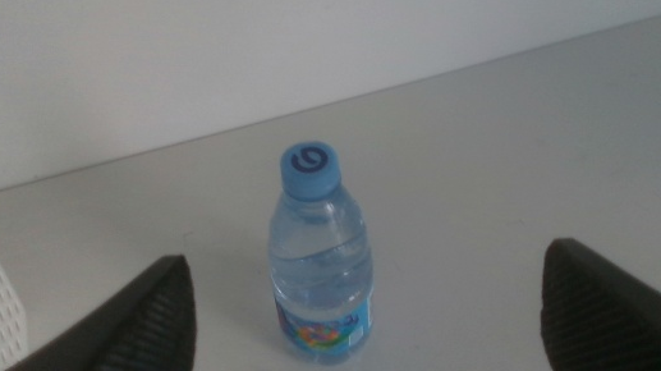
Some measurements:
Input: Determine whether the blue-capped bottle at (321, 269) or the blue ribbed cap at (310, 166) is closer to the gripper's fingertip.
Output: blue ribbed cap
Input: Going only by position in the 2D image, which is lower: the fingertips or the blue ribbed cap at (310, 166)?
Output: the fingertips
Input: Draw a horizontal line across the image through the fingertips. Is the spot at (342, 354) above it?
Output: no
